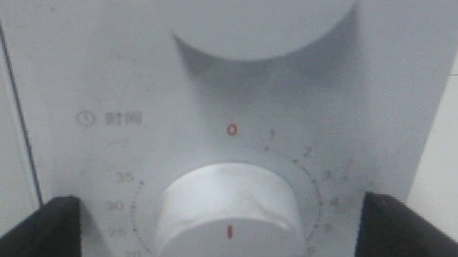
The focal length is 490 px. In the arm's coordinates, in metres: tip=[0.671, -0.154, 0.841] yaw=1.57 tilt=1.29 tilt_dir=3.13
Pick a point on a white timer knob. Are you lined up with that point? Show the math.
White timer knob: at (232, 225)
Spot straight below the gripper: (219, 230)
Error right in the image ≈ 0.002 m
Error up in the image ≈ -0.008 m
Image right, in the arm's axes = (cos(yaw), sin(yaw)) = (cos(1.57), sin(1.57)) = (0.001, 1.000)
Image up, in the arm's axes = (-sin(yaw), cos(yaw)) = (-1.000, 0.001)
Move = error right * image right + error up * image up = 0.002 * (0.001, 1.000) + (-0.008) * (-1.000, 0.001) = (0.008, 0.002) m
New position = tip + move = (0.671, -0.154) + (0.008, 0.002) = (0.679, -0.152) m
Length of the move = sqrt(0.008^2 + 0.002^2) = 0.008 m
Lined up (within 0.02 m)? 0.008 < 0.02, so yes
